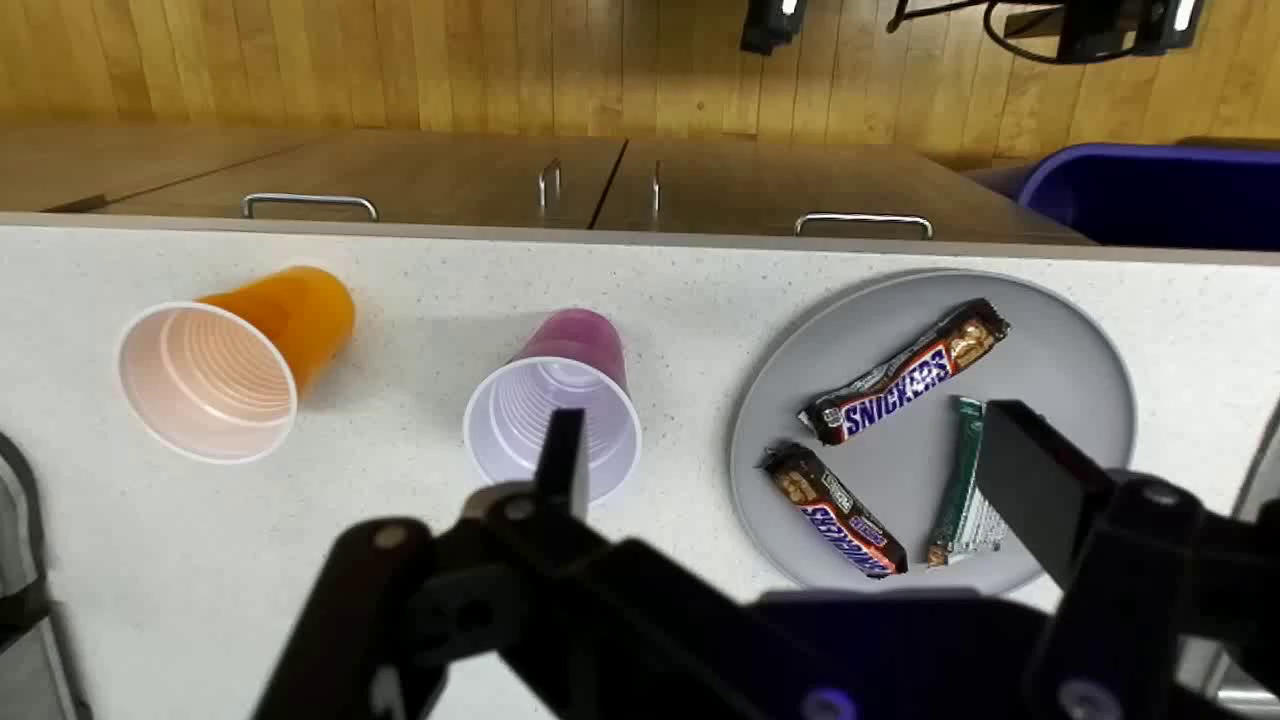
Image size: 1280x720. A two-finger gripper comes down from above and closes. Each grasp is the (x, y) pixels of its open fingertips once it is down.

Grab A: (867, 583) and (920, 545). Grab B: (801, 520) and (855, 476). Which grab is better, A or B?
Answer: B

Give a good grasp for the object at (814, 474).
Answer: [[806, 528], [866, 486]]

